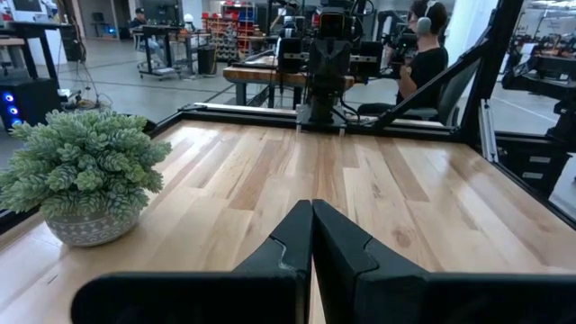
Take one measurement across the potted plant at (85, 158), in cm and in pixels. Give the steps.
Actual size ≈ 14.3 cm
Edges: (65, 243), (96, 113)
Apparent size = √((96 − 65)² + (243 − 113)²) = 134 px
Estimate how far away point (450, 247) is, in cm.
35.7
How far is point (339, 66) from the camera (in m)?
0.558
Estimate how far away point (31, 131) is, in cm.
28.6
